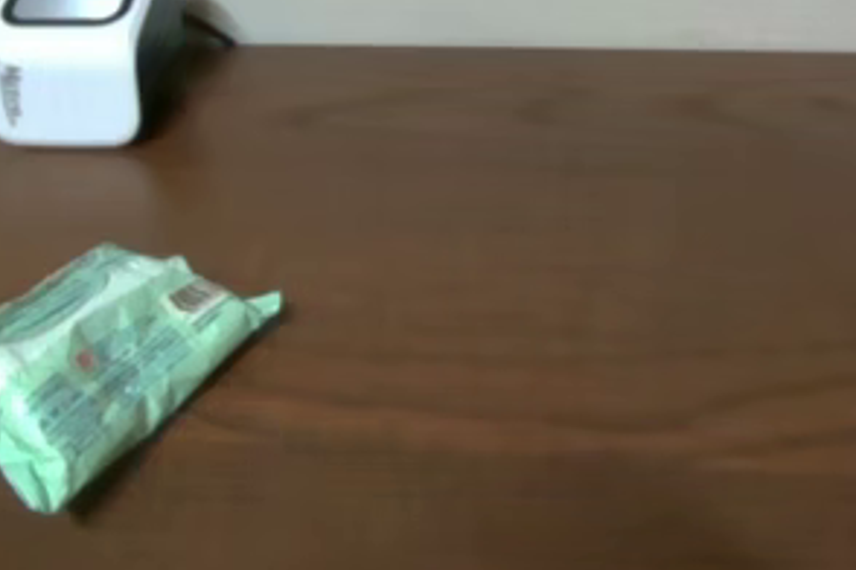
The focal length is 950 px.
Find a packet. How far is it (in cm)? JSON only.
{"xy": [74, 370], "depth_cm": 30.5}
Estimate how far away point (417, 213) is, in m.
0.44
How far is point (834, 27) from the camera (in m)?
0.58
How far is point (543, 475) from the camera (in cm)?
30.7
